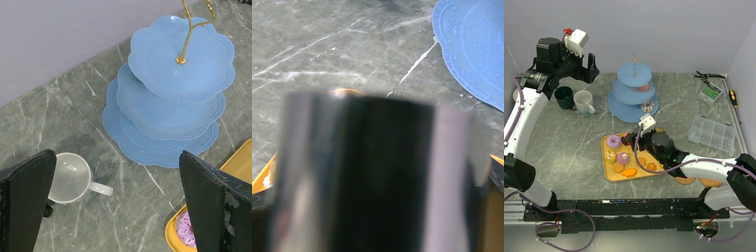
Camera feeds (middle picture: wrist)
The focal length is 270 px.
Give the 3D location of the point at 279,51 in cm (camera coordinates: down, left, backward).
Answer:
(-9.4, 12.2, -36.0)

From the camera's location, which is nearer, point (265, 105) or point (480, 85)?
point (480, 85)

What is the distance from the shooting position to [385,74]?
32.5cm

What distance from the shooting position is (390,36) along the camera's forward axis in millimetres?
350

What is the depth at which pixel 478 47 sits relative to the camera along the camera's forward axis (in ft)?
1.043

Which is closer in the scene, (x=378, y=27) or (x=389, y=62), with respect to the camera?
(x=389, y=62)

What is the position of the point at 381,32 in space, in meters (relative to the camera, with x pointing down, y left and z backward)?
(-0.125, -0.005, -0.355)

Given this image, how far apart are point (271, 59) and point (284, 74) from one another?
0.100 feet

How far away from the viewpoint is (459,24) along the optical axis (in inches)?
13.15

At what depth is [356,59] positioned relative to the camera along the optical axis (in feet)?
1.117

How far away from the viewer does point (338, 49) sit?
1.152 feet

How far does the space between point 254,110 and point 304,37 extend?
11.5 cm

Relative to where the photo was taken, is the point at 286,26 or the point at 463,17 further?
the point at 286,26

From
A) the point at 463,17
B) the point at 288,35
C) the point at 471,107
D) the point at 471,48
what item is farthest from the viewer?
the point at 288,35

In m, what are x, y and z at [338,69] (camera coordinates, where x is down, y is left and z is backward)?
(-0.070, 0.046, -0.338)

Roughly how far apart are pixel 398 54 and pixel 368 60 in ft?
0.126

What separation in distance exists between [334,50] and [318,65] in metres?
0.028

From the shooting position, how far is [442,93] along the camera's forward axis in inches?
11.95

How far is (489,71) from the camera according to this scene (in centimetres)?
30.1

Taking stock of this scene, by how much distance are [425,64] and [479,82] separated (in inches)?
2.82

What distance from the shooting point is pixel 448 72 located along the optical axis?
1.033ft

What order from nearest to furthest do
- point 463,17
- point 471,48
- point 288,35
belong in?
point 471,48 → point 463,17 → point 288,35

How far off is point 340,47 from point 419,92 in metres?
0.123
